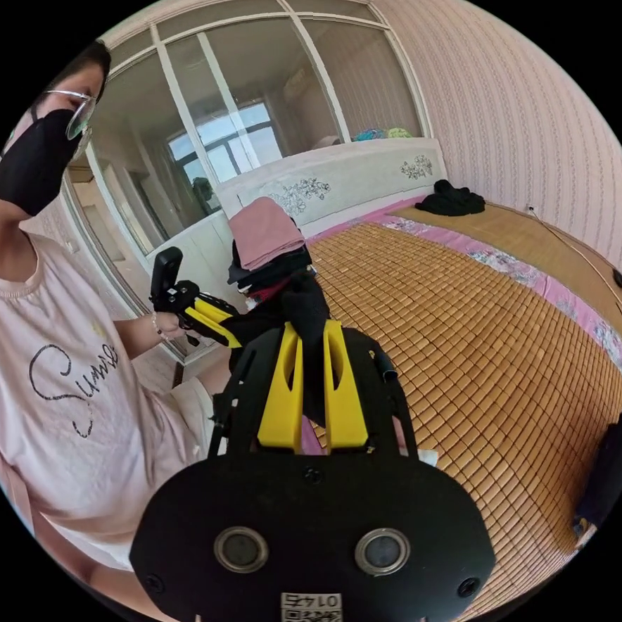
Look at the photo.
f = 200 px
What is the depth value of point column 200, row 272? In mm, please.
1180
What is the depth value of point column 351, row 255? In mm, please.
832
What is the depth value of point column 156, row 357? In mm, please.
1222
What is the depth value of point column 184, row 297? In mm, please.
273
What is the depth value of point column 318, row 443? In mm, please.
316
What is the depth value of point column 437, row 401? In mm, please.
311
